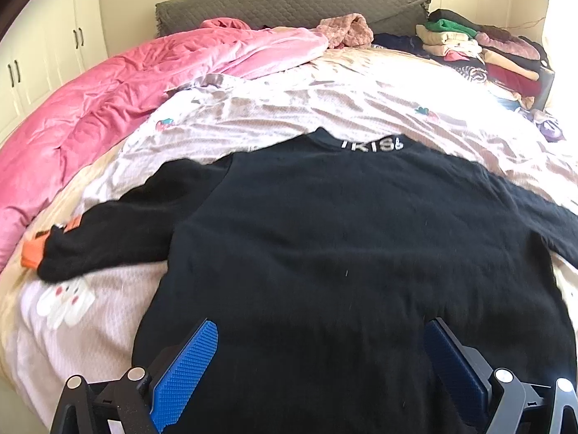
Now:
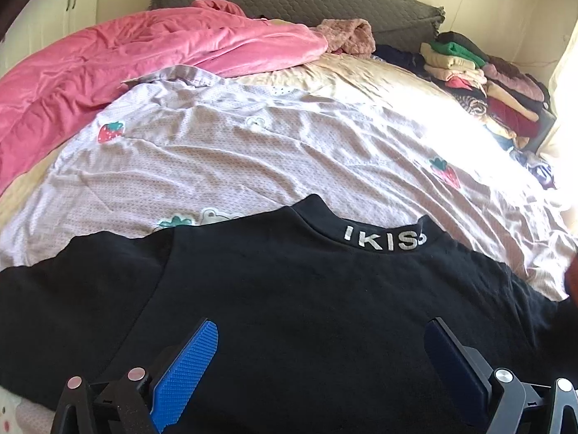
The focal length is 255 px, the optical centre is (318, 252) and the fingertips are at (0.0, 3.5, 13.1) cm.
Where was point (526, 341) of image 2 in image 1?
[506, 209]
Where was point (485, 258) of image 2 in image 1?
[458, 158]
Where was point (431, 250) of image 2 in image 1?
[406, 150]
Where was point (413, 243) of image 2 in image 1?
[390, 146]
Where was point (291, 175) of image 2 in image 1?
[306, 125]
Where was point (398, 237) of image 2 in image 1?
[379, 143]
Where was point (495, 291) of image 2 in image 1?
[468, 175]
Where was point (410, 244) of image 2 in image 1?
[388, 147]
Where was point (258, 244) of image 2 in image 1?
[286, 153]
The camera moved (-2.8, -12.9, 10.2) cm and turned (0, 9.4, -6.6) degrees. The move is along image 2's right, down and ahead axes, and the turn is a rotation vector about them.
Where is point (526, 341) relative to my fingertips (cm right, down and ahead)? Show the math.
Same point in image 1: (506, 209)
Lens distortion: too large to triangulate
Depth ≈ 19.9 cm
Right of the camera ≈ 23.0 cm
Down from the camera ≈ 9.9 cm
From the fingertips = (right, down, depth) − fingertips = (23.0, 9.9, 19.9) − (0.0, 3.5, 13.1) = (23.0, 6.4, 6.8) cm
Between the fingers? no
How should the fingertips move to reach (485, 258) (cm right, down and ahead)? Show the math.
Same point in image 1: (458, 158)
Lens distortion: too large to triangulate
Depth ≈ 25.6 cm
Right of the camera ≈ 19.8 cm
Down from the camera ≈ 0.8 cm
From the fingertips = (right, down, depth) − fingertips = (19.8, 0.8, 25.6) − (0.0, 3.5, 13.1) = (19.8, -2.7, 12.5) cm
Between the fingers? no
